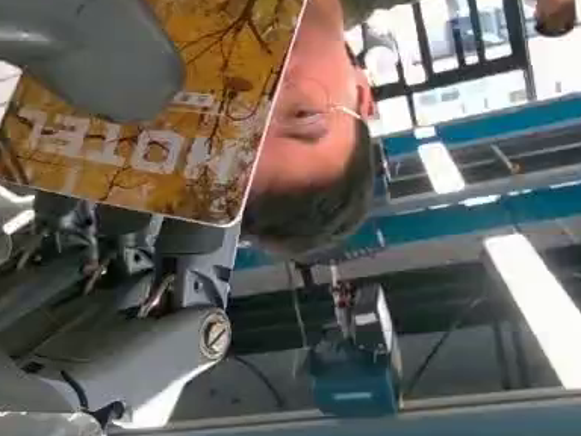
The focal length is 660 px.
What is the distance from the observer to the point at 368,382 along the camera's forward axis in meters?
2.100

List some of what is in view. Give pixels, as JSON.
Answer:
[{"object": "card", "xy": [176, 35]}]

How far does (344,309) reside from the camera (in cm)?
215.3

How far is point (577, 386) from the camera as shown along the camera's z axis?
2.265 meters

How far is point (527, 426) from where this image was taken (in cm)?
218.3

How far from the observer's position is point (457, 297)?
9.809ft

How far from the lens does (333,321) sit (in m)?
2.211
